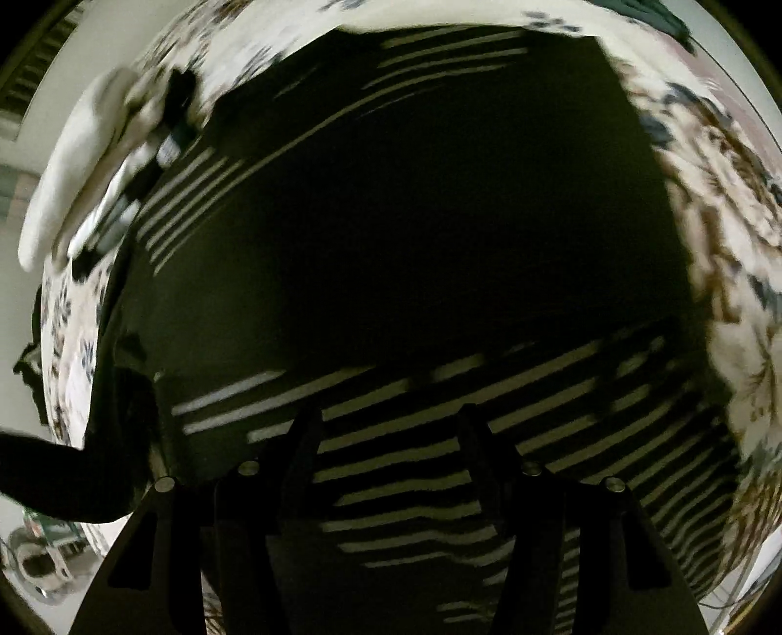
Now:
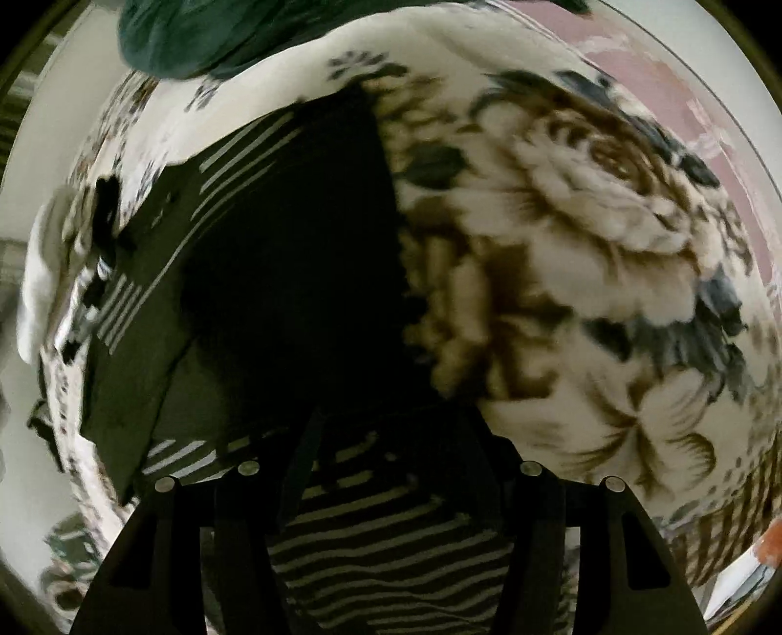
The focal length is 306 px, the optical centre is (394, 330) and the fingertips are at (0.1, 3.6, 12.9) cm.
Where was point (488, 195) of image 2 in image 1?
[690, 165]
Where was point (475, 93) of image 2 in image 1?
[662, 89]
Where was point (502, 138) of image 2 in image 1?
[688, 130]
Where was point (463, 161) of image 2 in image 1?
[669, 135]
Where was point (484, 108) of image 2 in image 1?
[671, 102]
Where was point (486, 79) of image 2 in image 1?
[663, 83]
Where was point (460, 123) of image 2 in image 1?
[660, 106]
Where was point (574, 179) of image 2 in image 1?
[728, 176]
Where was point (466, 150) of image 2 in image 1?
[669, 127]
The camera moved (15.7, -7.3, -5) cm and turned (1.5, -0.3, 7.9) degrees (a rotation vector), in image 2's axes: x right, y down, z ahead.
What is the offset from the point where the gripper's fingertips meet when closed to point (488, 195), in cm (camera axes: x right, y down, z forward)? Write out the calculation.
In image 1: (690, 165)
Lens distortion: too large to triangulate
Estimated depth: about 17.6 cm
Right of the camera: about 6.0 cm
Down from the camera: about -8.7 cm
From the fingertips = (right, down, depth) - fingertips = (6.0, -8.7, 17.6) - (0.1, 3.6, 12.9) = (5.9, -12.3, 4.7) cm
Between the fingers? no
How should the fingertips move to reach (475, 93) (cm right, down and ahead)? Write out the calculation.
In image 1: (662, 89)
Lens distortion: too large to triangulate
Estimated depth: about 18.0 cm
Right of the camera: about 6.4 cm
Down from the camera: about -18.7 cm
From the fingertips = (right, down, depth) - fingertips = (6.4, -18.7, 18.0) - (0.1, 3.6, 12.9) = (6.3, -22.3, 5.1) cm
Between the fingers? no
